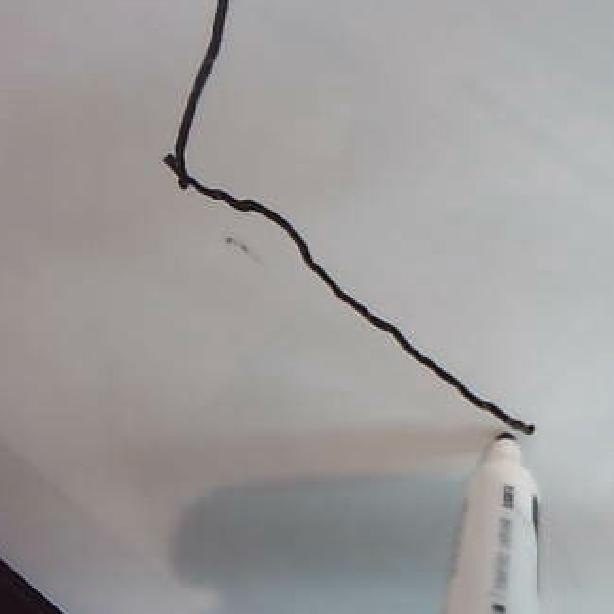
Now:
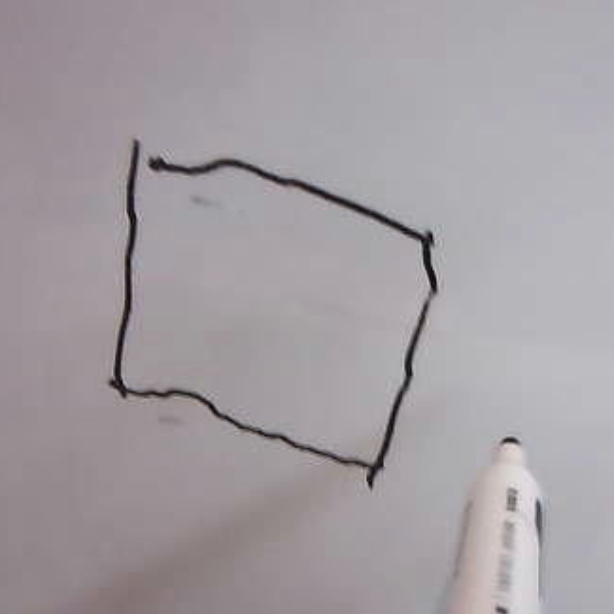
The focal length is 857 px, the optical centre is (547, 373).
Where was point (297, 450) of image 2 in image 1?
[409, 354]
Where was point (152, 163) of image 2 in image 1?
out of view
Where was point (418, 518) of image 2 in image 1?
[558, 516]
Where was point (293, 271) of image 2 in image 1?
[489, 70]
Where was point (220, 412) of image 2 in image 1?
[312, 259]
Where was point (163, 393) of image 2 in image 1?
[237, 202]
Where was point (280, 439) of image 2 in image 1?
[388, 331]
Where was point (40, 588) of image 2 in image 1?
[40, 392]
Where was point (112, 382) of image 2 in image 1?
[171, 160]
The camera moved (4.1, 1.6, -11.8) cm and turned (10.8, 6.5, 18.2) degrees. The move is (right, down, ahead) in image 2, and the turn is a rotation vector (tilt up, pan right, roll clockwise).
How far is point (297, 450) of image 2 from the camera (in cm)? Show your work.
Match in image 1: (409, 354)
Lens distortion: small
Corrected for the turn = (409, 354) rotated by (-10.8, -6.5, -18.2) degrees = (332, 578)
Shift in y = 578 - 450 = 128 px
Pixels from centre = 578 - 373 = 205 px
Depth = (focal length × move down - pixels from centre × move ahead) / shift = (857 × 1.6 - 205 × (-11.8)) / 128 = (1371.2 - (-2419)) / 128 = 3790.2 / 128 = 29.6 cm
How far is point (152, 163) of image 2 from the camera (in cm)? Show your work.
Match in image 1: out of view, so can't triangulate
Depth by eye ≈ 27.0 cm
